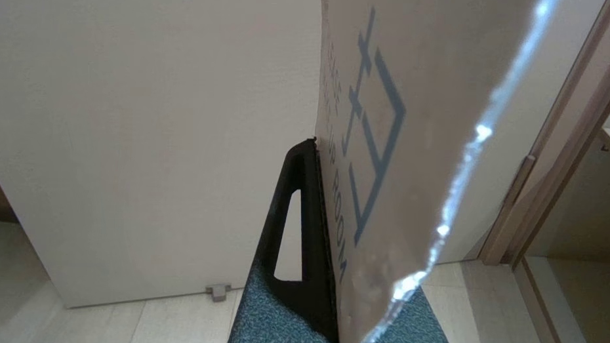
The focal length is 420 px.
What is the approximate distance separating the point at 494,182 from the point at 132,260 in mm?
700

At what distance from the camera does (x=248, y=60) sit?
1.825ft

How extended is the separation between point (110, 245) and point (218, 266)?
8.17 inches

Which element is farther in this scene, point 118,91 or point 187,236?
point 187,236

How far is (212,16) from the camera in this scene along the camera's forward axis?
20.05 inches

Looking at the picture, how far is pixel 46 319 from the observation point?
2.717 ft

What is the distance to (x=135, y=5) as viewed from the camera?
481mm

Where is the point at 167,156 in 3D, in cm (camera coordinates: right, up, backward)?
(-21.2, 2.3, -63.1)

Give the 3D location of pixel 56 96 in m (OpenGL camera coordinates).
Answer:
(-0.328, 0.099, -0.532)

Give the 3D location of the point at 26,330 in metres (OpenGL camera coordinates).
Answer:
(-0.567, -0.322, -0.810)

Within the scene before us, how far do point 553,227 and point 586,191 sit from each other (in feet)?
0.35

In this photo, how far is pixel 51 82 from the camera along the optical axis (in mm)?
519

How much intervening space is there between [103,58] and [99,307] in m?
0.57

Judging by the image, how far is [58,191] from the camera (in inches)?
24.94

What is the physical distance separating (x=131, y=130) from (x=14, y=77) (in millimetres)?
155

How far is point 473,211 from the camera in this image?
2.858 feet

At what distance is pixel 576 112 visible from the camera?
71.6 cm

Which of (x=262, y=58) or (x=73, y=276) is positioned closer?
(x=262, y=58)

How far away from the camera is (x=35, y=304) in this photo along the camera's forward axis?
85.3cm

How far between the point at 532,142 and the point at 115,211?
28.70 inches

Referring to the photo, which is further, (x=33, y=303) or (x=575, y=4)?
(x=33, y=303)
